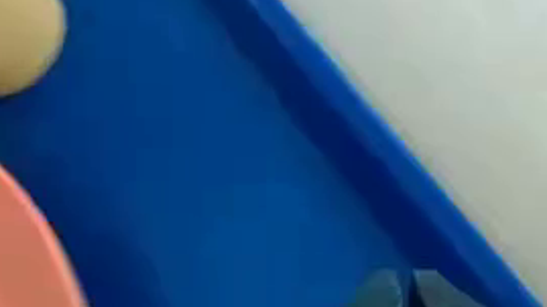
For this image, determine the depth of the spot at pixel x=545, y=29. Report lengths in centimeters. About 25.0 cm.
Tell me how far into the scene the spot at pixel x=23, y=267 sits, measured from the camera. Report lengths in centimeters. About 24.9 cm.
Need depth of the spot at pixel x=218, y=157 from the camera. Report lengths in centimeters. About 27.0 cm.
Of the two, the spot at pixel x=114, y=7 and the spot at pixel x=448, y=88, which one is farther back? The spot at pixel x=114, y=7.
